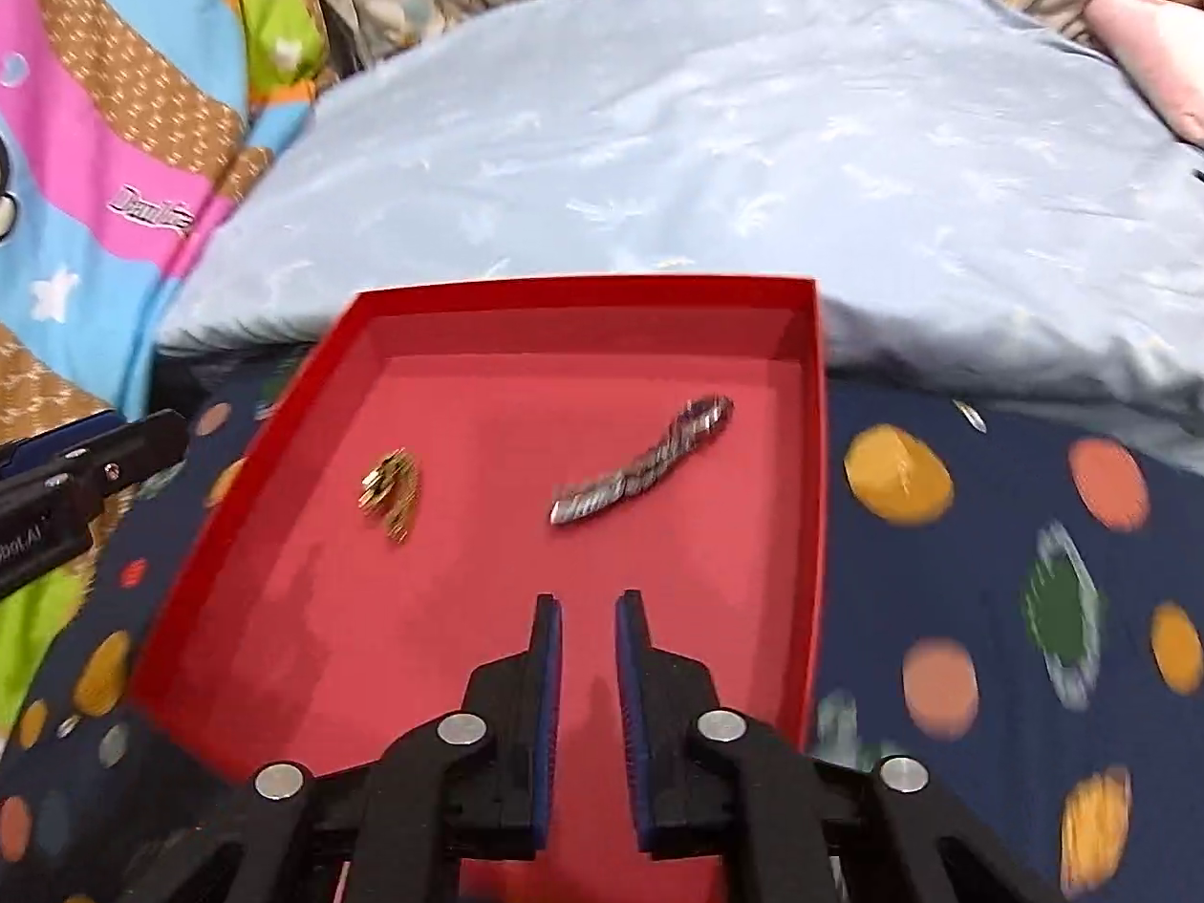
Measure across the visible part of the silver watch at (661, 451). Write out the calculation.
True size ≈ 9.1 cm
Endpoints: (558, 526), (732, 400)
Size in pixels = √((732 - 558)² + (526 - 400)²) = 215 px
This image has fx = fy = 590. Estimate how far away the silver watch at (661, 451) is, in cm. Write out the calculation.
Distance = focal length · true size / size in pixels = 590 · 9.1 / 215 = 25.0 cm
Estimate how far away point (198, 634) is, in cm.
21.3
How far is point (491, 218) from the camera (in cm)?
34.6
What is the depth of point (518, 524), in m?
0.25
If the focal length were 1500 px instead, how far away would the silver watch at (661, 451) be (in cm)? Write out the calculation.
Distance = focal length · true size / size in pixels = 1500 · 9.1 / 215 = 63.5 cm
